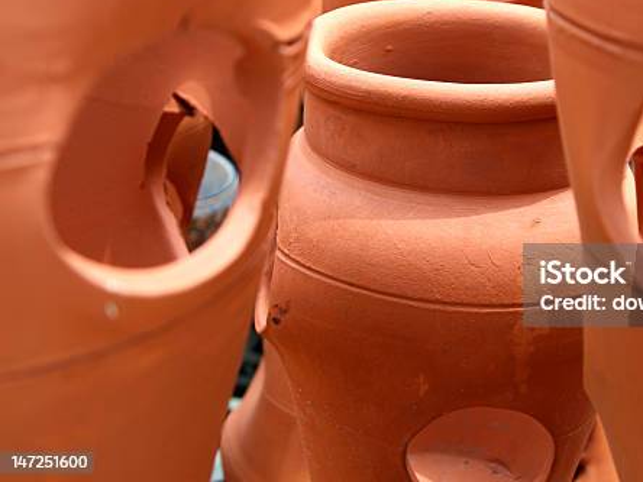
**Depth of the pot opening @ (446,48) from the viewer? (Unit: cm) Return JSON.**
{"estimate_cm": 128.4}

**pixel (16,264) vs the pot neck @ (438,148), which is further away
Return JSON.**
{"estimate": "pot neck @ (438,148)"}

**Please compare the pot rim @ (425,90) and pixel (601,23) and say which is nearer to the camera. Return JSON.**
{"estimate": "pixel (601,23)"}

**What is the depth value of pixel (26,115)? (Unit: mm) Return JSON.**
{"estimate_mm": 834}

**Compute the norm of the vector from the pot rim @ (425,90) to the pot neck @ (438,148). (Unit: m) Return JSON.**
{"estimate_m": 0.040}

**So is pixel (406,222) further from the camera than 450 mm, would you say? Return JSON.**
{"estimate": true}

